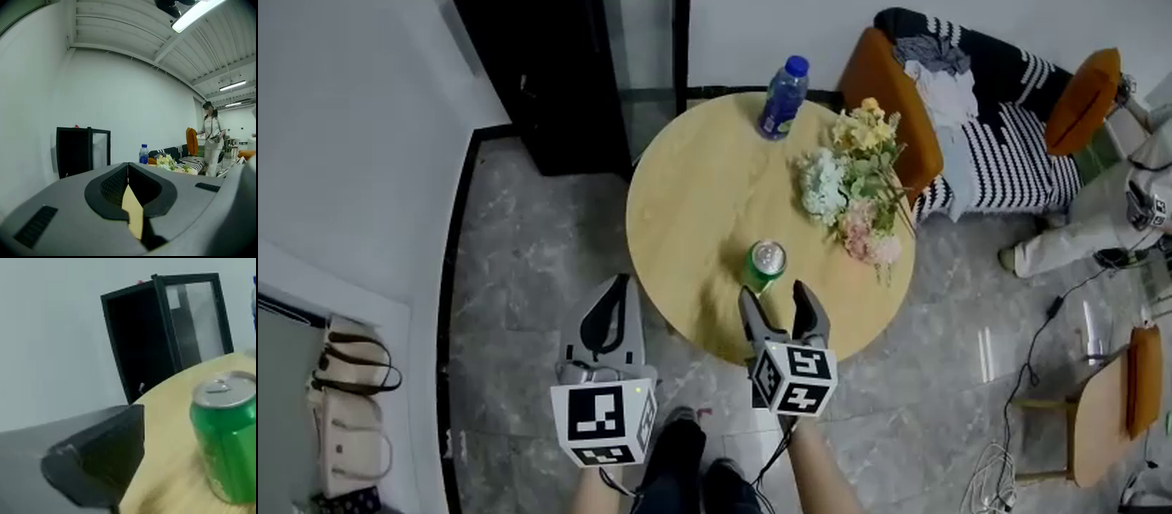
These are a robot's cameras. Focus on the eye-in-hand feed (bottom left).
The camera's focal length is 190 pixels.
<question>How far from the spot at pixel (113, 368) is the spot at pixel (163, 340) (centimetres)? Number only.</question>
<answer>70.6</answer>
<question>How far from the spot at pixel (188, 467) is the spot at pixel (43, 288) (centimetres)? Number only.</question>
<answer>130.0</answer>
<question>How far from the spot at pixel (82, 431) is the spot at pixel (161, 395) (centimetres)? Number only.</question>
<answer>34.4</answer>
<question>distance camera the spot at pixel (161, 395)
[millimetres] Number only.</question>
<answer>407</answer>
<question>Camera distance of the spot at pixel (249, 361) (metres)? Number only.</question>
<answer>0.393</answer>
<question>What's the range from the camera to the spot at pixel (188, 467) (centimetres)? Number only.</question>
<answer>22.2</answer>
